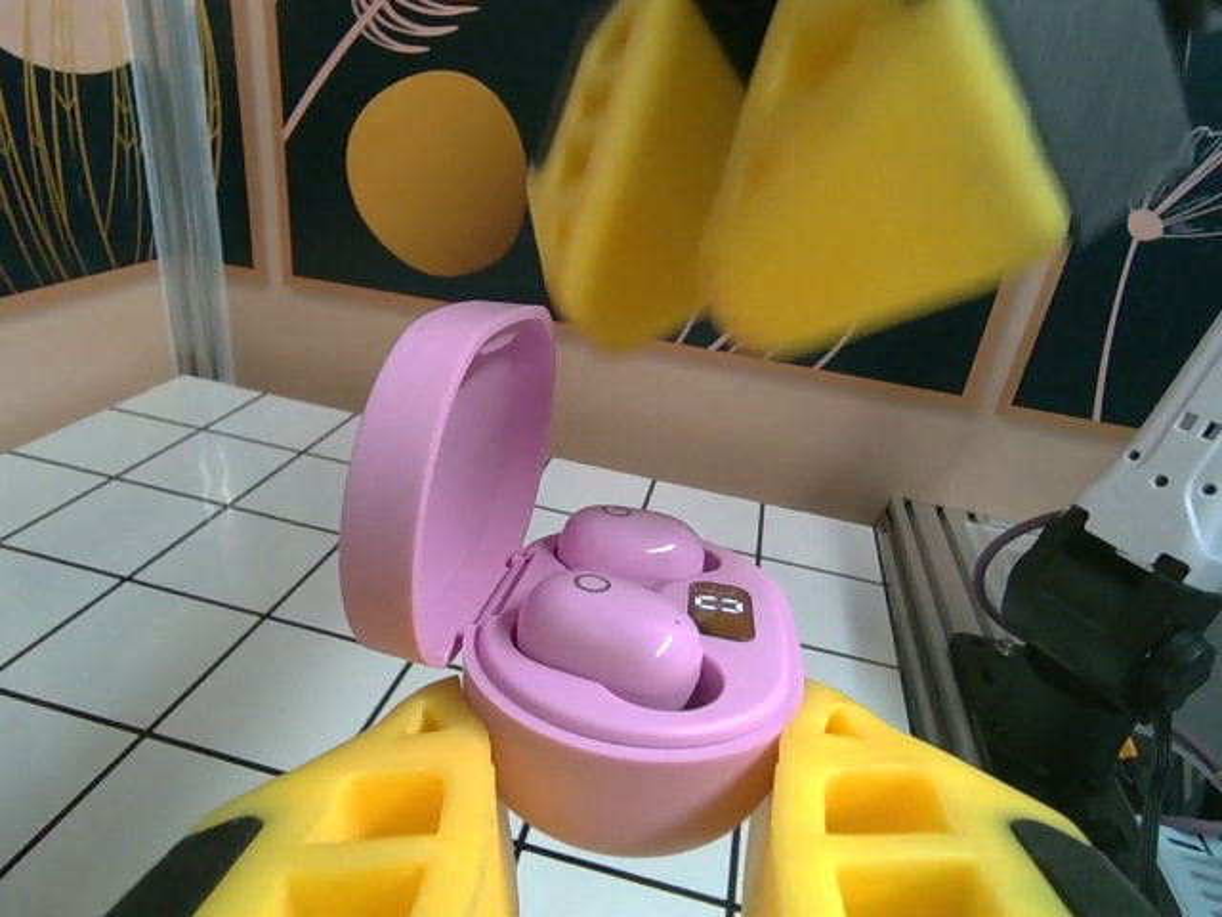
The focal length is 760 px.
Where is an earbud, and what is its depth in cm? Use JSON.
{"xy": [600, 629], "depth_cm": 7.9}
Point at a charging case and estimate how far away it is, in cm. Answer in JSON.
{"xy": [621, 778], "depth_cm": 7.2}
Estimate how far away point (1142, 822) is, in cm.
37.2
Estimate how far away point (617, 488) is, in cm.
67.3
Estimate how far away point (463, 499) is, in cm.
10.1
